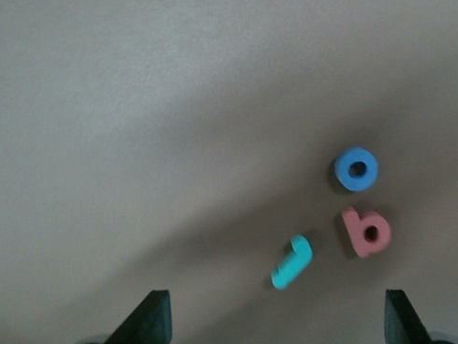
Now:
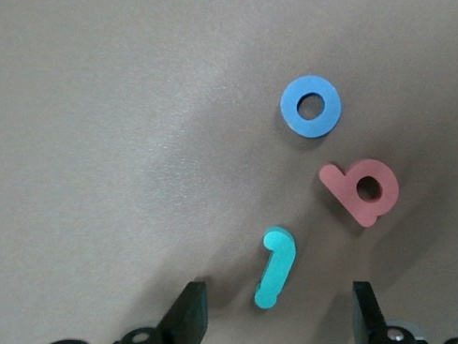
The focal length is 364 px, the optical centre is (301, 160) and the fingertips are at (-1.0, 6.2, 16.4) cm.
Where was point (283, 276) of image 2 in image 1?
[297, 271]
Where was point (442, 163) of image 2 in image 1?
[420, 232]
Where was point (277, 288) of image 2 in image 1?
[290, 277]
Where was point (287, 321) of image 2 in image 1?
[285, 298]
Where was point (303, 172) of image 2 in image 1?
[333, 208]
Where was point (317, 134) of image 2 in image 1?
[354, 189]
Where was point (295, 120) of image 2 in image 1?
[344, 175]
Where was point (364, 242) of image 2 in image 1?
[353, 264]
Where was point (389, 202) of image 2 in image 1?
[380, 246]
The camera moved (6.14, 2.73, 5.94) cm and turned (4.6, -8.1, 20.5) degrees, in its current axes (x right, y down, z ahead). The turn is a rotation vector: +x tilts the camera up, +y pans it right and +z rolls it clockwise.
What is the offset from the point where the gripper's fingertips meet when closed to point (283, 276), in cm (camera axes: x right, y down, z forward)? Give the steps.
Same point in image 1: (297, 271)
Lens distortion: small
Corrected for the turn = (297, 271) rotated by (-4.6, 8.1, -20.5) degrees = (395, 290)
Parallax in x = 395 - 283 = 112 px
Pixels from centre = 395 - 301 = 94 px
Depth = (focal length * move right - pixels from centre * move ahead) / parallax = (364 * 6.14 - 94 * 5.94) / 112 = (2234.96 - 558.36) / 112 = 1676.6 / 112 = 15.0 cm
Right of the camera = (x - centre x) * depth / focal length = (283 - 301) * 15.0 / 364 = -0.7 cm
Down from the camera = (y - centre y) * depth / focal length = (276 - 160) * 15.0 / 364 = 4.8 cm
Offset = (right, down, depth) - fingertips = (-0.7, 4.8, 15.0) - (-1.0, 6.2, 16.4) = (0.3, -1.4, -1.4) cm
Between the fingers? maybe
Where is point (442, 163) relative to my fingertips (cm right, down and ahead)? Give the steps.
Same point in image 1: (420, 232)
Lens distortion: small
Corrected for the turn = (420, 232) rotated by (-4.6, 8.1, -20.5) degrees = (506, 208)
Parallax in x = 506 - 442 = 64 px
Pixels from centre = 506 - 301 = 205 px
Depth = (focal length * move right - pixels from centre * move ahead) / parallax = (364 * 6.14 - 205 * 5.94) / 64 = (2234.96 - 1217.7) / 64 = 1017.26 / 64 = 15.9 cm
Right of the camera = (x - centre x) * depth / focal length = (442 - 301) * 15.9 / 364 = 6.2 cm
Down from the camera = (y - centre y) * depth / focal length = (163 - 160) * 15.9 / 364 = 0.1 cm
Offset = (right, down, depth) - fingertips = (6.2, 0.1, 15.9) - (-1.0, 6.2, 16.4) = (7.2, -6.1, -0.5) cm
Between the fingers? no
